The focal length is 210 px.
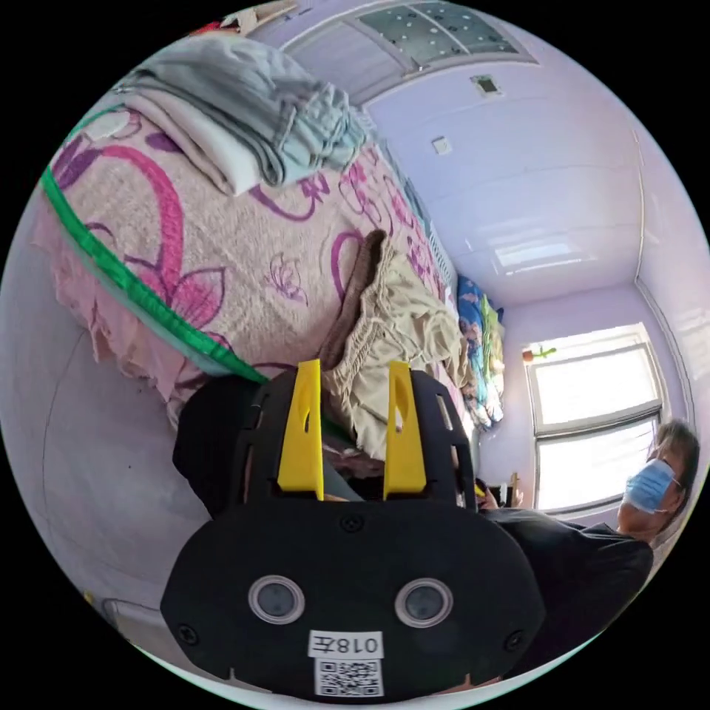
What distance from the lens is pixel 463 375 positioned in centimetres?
104.0

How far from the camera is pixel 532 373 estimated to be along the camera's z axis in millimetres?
1551

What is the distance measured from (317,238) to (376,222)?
328mm

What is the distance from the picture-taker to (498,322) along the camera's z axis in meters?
1.70

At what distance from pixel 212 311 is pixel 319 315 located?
13.7cm

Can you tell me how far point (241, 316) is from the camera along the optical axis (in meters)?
0.19

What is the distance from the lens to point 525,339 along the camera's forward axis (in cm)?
164.9

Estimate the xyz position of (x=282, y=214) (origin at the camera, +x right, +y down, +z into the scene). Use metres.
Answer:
(-0.096, -0.188, 0.218)

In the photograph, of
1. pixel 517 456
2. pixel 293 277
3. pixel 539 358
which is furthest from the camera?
pixel 539 358

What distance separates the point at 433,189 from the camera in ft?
3.81

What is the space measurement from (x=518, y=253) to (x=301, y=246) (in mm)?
2038

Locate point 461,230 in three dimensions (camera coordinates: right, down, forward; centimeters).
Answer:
(85.8, -107.2, 137.9)

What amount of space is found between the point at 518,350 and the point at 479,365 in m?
0.90

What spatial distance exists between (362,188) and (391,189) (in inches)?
13.99

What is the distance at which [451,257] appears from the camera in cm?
162.4

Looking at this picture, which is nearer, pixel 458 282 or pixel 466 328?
pixel 466 328

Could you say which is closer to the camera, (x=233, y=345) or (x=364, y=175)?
(x=233, y=345)

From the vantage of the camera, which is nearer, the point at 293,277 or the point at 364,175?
the point at 293,277

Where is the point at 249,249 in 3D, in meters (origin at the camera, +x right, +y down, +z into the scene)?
(-0.114, -0.118, 0.184)

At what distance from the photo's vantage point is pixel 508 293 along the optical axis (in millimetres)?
1750

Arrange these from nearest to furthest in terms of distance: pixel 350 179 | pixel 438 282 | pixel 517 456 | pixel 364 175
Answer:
1. pixel 350 179
2. pixel 364 175
3. pixel 438 282
4. pixel 517 456

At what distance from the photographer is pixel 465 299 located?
1.50m

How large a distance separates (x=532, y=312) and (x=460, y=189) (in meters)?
1.44
